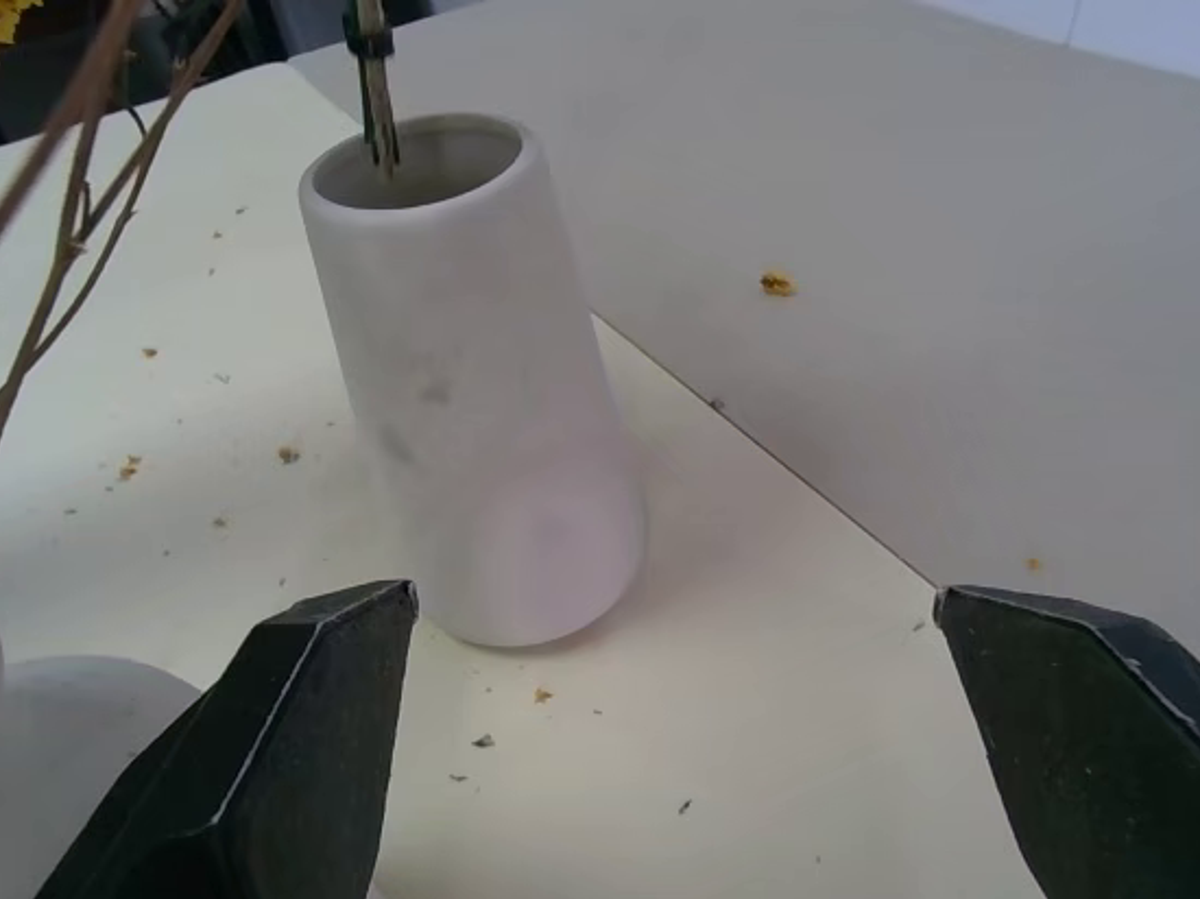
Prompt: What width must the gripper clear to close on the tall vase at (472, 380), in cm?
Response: 6.5 cm

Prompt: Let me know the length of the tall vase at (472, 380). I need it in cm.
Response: 14.7 cm

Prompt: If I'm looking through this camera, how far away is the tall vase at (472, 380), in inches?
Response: 8.1 in

